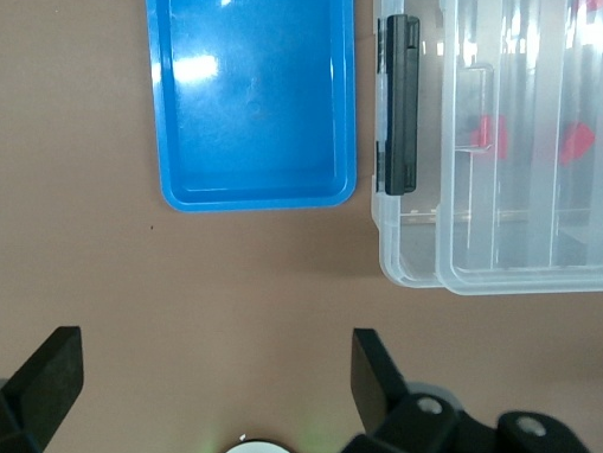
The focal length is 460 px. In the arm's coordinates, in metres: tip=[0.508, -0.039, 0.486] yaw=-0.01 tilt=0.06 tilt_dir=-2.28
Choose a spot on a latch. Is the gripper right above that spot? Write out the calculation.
Latch: pixel (403, 104)
Going straight down, the gripper lands at: (252, 179)
Offset right in the picture ≈ 0.159 m
Offset up in the picture ≈ 0.095 m
Picture right, in the arm's axes = (cos(yaw), sin(yaw)) = (cos(-0.01), sin(-0.01)) = (1.000, -0.010)
Picture up, in the arm's axes = (-sin(yaw), cos(yaw)) = (0.010, 1.000)
Move = offset right · picture right + offset up · picture up = 0.159 · (1.000, -0.010) + 0.095 · (0.010, 1.000) = (0.160, 0.093) m
New position = tip + move = (0.508, -0.039) + (0.160, 0.093) = (0.668, 0.054) m
Length of the move = √(0.160² + 0.093²) = 0.185 m
Lined up (within 0.02 m)? 0.185 ≥ 0.02, so no
